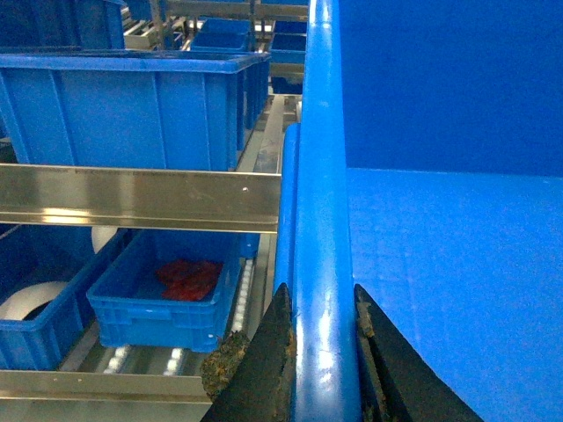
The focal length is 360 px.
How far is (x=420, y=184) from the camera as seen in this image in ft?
0.992

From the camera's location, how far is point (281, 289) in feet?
0.298

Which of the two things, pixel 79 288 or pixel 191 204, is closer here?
pixel 191 204

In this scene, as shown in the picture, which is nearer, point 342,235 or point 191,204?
point 342,235

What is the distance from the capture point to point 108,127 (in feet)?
1.593

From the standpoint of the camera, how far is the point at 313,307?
0.286 ft

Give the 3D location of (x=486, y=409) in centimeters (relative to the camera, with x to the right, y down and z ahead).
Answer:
(11.6, 11.3, 20.9)

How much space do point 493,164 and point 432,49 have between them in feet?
0.419

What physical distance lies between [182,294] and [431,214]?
37.26 inches

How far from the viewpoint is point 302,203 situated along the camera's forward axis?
0.105m

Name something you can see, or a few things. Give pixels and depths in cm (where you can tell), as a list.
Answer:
- large blue crate (133, 111): 47.4 cm
- small blue bin (168, 295)

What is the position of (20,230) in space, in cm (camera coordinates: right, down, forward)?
(-81.7, 3.3, 106.5)

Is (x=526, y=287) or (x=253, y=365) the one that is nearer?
(x=253, y=365)

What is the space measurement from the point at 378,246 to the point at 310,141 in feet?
0.551

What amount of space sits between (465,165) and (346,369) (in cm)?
27.3

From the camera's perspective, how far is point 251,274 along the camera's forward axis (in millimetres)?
1229

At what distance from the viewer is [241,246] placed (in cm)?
126.1

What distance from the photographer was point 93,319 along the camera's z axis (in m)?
0.974
